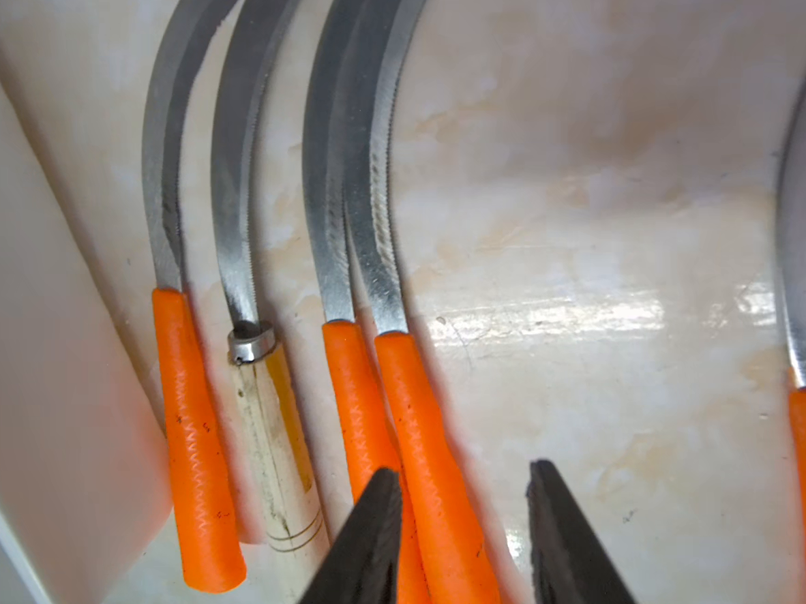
**real length of the orange handle near (196, 461)? Tell me briefly.**
Estimated 14.2cm.

**Tell me how far into the scene the orange handle near (196, 461) sits, measured from the camera. Tell me briefly.**
Its depth is about 20.9cm.

